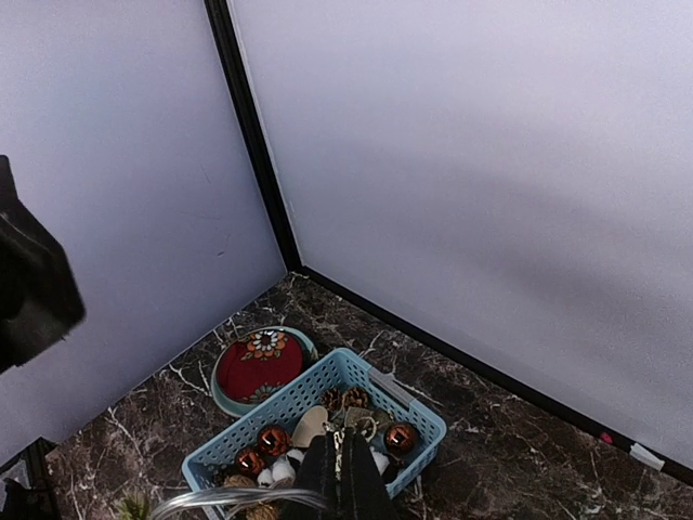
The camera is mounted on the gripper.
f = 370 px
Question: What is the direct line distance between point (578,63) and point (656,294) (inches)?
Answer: 10 inches

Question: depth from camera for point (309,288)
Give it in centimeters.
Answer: 79 centimeters

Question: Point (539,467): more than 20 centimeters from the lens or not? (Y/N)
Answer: Y

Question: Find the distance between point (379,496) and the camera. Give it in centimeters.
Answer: 6 centimeters

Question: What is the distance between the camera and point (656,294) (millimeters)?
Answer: 295 millimeters

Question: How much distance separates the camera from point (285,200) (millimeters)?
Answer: 781 millimeters

